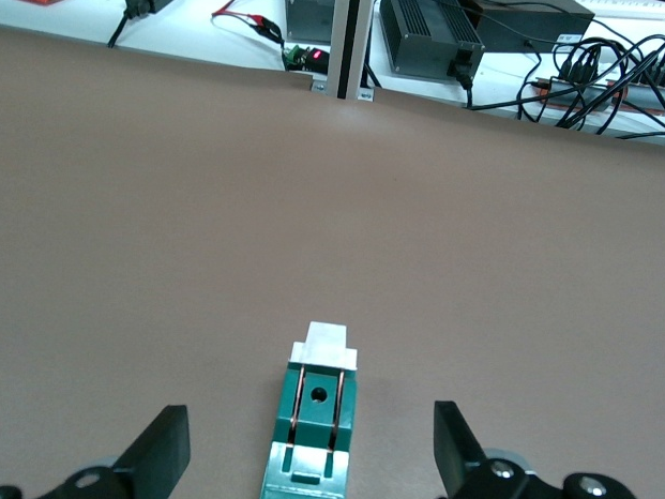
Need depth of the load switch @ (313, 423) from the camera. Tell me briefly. 21.2 cm, roughly.
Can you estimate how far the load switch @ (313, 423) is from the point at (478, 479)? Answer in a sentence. That's roughly 12.5 cm.
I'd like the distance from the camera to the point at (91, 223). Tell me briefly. Roughly 34.2 cm.
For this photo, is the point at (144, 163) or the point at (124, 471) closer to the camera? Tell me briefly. The point at (124, 471).
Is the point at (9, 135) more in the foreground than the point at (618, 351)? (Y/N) N
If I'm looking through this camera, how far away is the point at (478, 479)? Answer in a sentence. The camera is 10.1 cm from the point at (478, 479).
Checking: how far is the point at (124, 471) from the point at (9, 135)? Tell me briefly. Approximately 42.2 cm.
